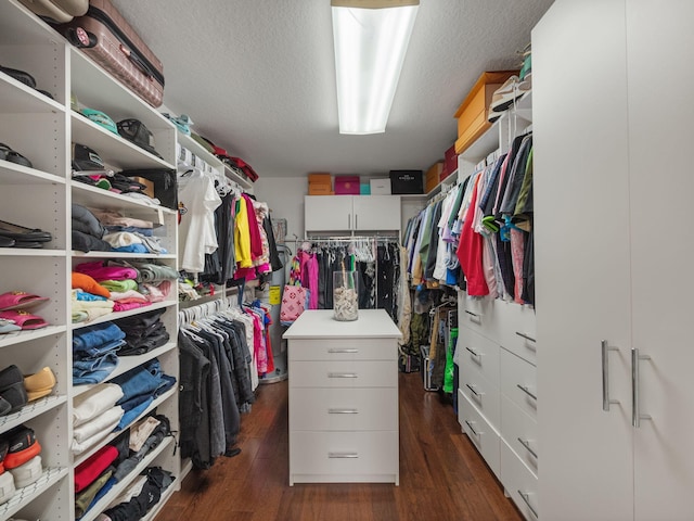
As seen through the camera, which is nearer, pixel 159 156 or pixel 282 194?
pixel 159 156

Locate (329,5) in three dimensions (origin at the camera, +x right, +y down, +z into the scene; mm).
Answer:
(-77, -1100, 1318)

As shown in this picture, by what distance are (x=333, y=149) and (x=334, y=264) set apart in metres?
1.22

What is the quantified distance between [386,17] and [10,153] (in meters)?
1.46

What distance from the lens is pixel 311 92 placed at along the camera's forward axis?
1.98 m

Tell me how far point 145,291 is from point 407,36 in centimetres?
178

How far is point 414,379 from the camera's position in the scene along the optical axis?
11.0 ft

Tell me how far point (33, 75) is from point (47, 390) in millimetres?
1095

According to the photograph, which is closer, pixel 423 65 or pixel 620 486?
pixel 620 486

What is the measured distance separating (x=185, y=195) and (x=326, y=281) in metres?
1.78

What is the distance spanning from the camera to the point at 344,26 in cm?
136

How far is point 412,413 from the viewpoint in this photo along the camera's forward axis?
8.46 feet

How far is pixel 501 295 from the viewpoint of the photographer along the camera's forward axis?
1581mm

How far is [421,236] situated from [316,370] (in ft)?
5.56

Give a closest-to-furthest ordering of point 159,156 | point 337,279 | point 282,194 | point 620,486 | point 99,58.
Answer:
point 620,486 < point 99,58 < point 159,156 < point 337,279 < point 282,194

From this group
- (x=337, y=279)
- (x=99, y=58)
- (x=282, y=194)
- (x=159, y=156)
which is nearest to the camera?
(x=99, y=58)

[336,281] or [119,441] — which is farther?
[336,281]

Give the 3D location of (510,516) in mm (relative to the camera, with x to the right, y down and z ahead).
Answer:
(809, 1266, 1511)

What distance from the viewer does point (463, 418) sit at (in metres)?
2.23

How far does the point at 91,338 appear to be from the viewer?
1222 millimetres

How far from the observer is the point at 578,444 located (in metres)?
0.88

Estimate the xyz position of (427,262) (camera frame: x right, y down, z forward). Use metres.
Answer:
(0.69, 0.01, 2.61)

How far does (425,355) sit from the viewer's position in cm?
318
